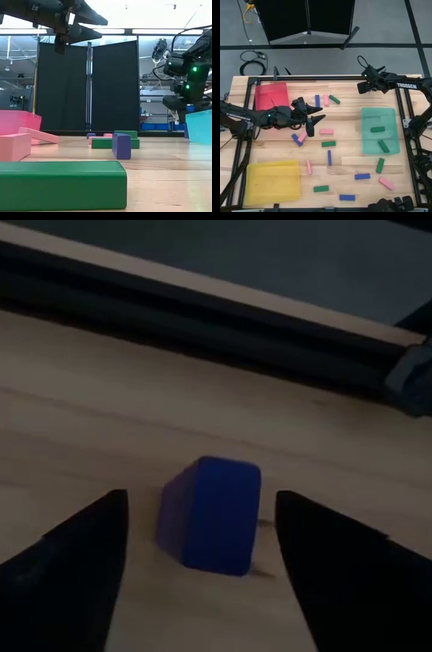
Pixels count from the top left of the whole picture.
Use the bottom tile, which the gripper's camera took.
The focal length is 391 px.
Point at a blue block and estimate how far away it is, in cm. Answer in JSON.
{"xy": [209, 515], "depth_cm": 8.5}
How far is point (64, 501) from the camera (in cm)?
15.1
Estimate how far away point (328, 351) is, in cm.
16.4
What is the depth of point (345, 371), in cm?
16.4
